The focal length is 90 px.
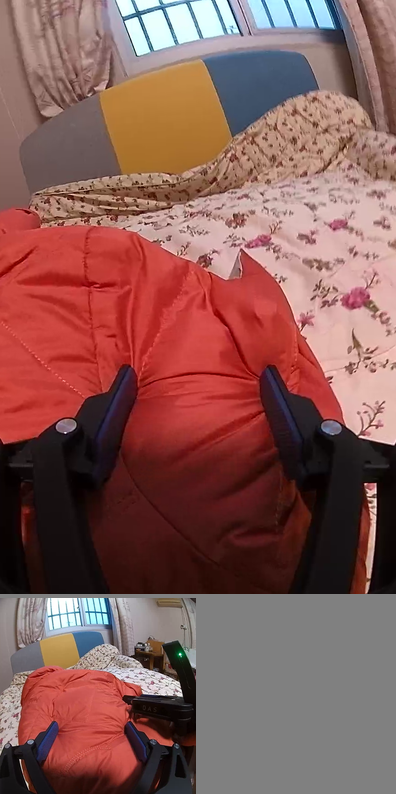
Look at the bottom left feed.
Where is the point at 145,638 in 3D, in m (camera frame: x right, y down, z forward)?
(1.134, -1.355, 1.654)

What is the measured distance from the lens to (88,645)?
983mm

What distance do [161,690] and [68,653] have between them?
36.48 inches

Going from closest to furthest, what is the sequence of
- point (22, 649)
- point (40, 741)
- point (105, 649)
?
1. point (40, 741)
2. point (22, 649)
3. point (105, 649)

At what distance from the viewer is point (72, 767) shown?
69mm

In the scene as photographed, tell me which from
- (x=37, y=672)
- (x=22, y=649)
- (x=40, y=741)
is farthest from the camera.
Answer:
(x=22, y=649)

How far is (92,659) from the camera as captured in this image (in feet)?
3.323

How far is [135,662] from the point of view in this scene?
2.708ft

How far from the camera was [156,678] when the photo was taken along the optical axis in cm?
39.1

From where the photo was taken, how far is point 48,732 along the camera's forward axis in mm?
83

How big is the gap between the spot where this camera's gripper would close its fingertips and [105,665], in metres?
0.976

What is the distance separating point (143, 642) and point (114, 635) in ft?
3.092

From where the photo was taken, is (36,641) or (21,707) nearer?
(21,707)

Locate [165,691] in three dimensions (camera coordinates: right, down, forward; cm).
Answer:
(25.0, -1.6, 27.5)

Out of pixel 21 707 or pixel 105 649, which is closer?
pixel 21 707

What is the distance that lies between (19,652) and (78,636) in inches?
28.03

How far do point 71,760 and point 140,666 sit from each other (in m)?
0.917

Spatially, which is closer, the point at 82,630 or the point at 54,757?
the point at 54,757

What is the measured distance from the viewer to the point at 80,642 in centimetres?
93.0

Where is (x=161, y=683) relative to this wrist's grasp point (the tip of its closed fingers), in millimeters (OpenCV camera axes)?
(295, -95, 211)

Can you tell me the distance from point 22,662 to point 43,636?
451mm

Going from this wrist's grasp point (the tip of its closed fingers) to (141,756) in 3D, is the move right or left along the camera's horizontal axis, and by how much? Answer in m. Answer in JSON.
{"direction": "right", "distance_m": 0.047}

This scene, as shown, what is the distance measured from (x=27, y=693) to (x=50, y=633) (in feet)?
4.247

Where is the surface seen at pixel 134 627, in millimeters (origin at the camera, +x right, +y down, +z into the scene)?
(804, -1446, 1440)

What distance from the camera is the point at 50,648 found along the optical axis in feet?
2.595

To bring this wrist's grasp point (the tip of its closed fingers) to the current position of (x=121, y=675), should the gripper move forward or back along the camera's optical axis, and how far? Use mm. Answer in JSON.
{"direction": "forward", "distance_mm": 301}

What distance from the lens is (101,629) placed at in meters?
1.216
